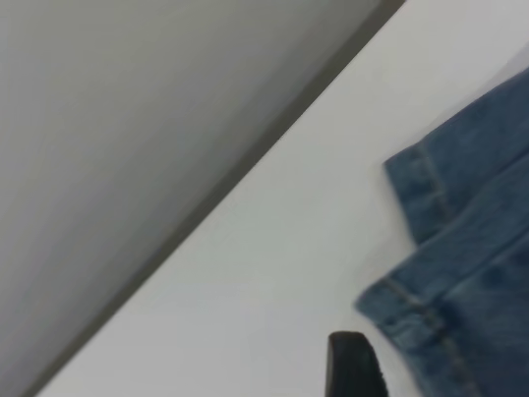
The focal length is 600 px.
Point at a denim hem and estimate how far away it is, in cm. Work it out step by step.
Pixel: (450, 392)
Edge pixels: (422, 391), (465, 363)
Span in pixels = √((465 − 422)² + (391 − 363)²) = 51 px
Actual span ≈ 2.2 cm
Depth = focal length × actual span ÷ span in pixels = 600 × 2.2 ÷ 51 = 25.9 cm
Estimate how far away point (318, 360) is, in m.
0.286
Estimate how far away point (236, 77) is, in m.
0.365
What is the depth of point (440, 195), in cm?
26.7
